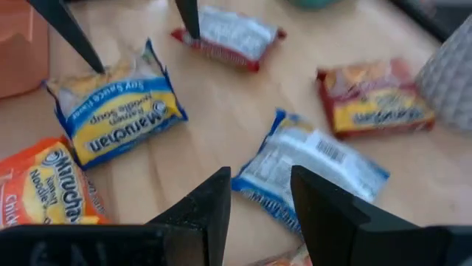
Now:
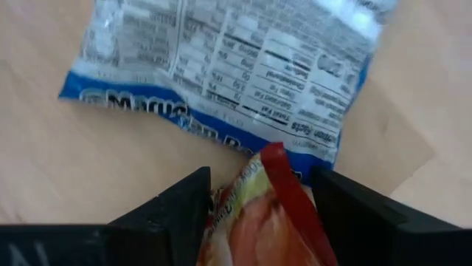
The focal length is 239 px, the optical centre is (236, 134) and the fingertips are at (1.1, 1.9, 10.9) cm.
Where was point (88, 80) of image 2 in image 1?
[249, 183]
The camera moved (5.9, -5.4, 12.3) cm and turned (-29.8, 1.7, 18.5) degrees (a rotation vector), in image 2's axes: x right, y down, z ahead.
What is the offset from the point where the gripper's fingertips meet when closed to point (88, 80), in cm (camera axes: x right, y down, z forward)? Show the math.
Match in image 1: (249, 183)
Lens distortion: small
Corrected for the turn = (249, 183) rotated by (29.8, -1.7, -18.5) degrees = (237, 52)
Disparity in x = 237 - 88 = 149 px
Pixels from centre = 237 - 236 = 1 px
Depth = (focal length * move right - pixels from centre * move ahead) / disparity = (239 * 5.9 - 1 * 12.3) / 149 = (1410.1 - 12.3) / 149 = 1397.8 / 149 = 9.4 cm
Right of the camera = (x - centre x) * depth / focal length = (88 - 236) * 9.4 / 239 = -5.8 cm
Down from the camera = (y - centre y) * depth / focal length = (80 - 134) * 9.4 / 239 = -2.1 cm
Offset = (right, down, depth) - fingertips = (-5.8, -2.1, 9.4) - (1.1, 1.9, 10.9) = (-6.9, -4.0, -1.5) cm
Would closing now pinch that exact spot? no
